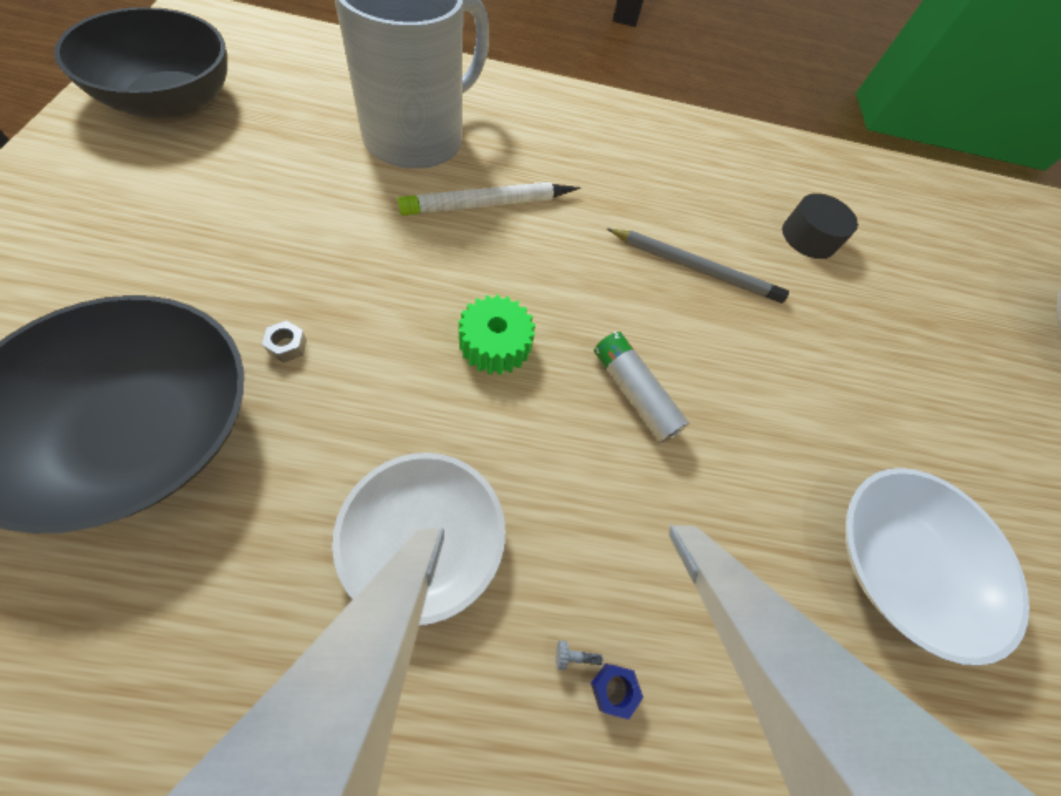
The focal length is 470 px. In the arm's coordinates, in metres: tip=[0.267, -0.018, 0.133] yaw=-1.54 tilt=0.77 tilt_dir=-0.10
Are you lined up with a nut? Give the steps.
Nut: pixel (630, 695)
Spot straight below the gripper: (521, 570)
Error right in the picture ≈ 0.049 m
Error up in the picture ≈ -0.055 m
Picture right, in the arm's axes = (cos(yaw), sin(yaw)) = (cos(-1.54), sin(-1.54)) = (0.031, -1.000)
Picture up, in the arm's axes = (-sin(yaw), cos(yaw)) = (1.000, 0.031)
Move = error right × picture right + error up × picture up = 0.049 × (0.031, -1.000) + (-0.055) × (1.000, 0.031) = (-0.053, -0.051) m
Goal = tip + move = (0.267, -0.018) + (-0.053, -0.051) = (0.214, -0.069) m
Length of the move = √((-0.053)² + (-0.051)²) = 0.074 m
Lined up (within 0.02 m)? 0.074 ≥ 0.02, so no
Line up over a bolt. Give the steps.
Bolt: pixel (574, 657)
Spot straight below the gripper: (521, 570)
Error right in the picture ≈ 0.024 m
Error up in the picture ≈ -0.039 m
Picture right, in the arm's axes = (cos(yaw), sin(yaw)) = (cos(-1.54), sin(-1.54)) = (0.031, -1.000)
Picture up, in the arm's axes = (-sin(yaw), cos(yaw)) = (1.000, 0.031)
Move = error right × picture right + error up × picture up = 0.024 × (0.031, -1.000) + (-0.039) × (1.000, 0.031) = (-0.038, -0.025) m
Goal = tip + move = (0.267, -0.018) + (-0.038, -0.025) = (0.229, -0.043) m
Length of the move = √((-0.038)² + (-0.025)²) = 0.045 m
Already lined up (within 0.02 m)? 0.045 ≥ 0.02, so no
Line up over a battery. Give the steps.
Battery: pixel (640, 387)
Spot straight below the gripper: (521, 570)
Error right in the picture ≈ 0.068 m
Error up in the picture ≈ 0.099 m
Picture right, in the arm's axes = (cos(yaw), sin(yaw)) = (cos(-1.54), sin(-1.54)) = (0.031, -1.000)
Picture up, in the arm's axes = (-sin(yaw), cos(yaw)) = (1.000, 0.031)
Move = error right × picture right + error up × picture up = 0.068 × (0.031, -1.000) + 0.099 × (1.000, 0.031) = (0.101, -0.065) m
Goal = tip + move = (0.267, -0.018) + (0.101, -0.065) = (0.368, -0.083) m
Length of the move = √(0.101² + (-0.065)²) = 0.120 m
Already lined up (within 0.02 m)? 0.120 ≥ 0.02, so no
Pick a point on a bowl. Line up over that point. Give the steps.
Bowl: pixel (415, 506)
Spot straight below the gripper: (521, 570)
Error right in the picture ≈ -0.055 m
Error up in the picture ≈ 0.030 m
Picture right, in the arm's axes = (cos(yaw), sin(yaw)) = (cos(-1.54), sin(-1.54)) = (0.031, -1.000)
Picture up, in the arm's axes = (-sin(yaw), cos(yaw)) = (1.000, 0.031)
Move = error right × picture right + error up × picture up = -0.055 × (0.031, -1.000) + 0.030 × (1.000, 0.031) = (0.028, 0.056) m
Goal = tip + move = (0.267, -0.018) + (0.028, 0.056) = (0.295, 0.038) m
Length of the move = √(0.028² + 0.056²) = 0.063 m
Already lined up (within 0.02 m)? 0.063 ≥ 0.02, so no
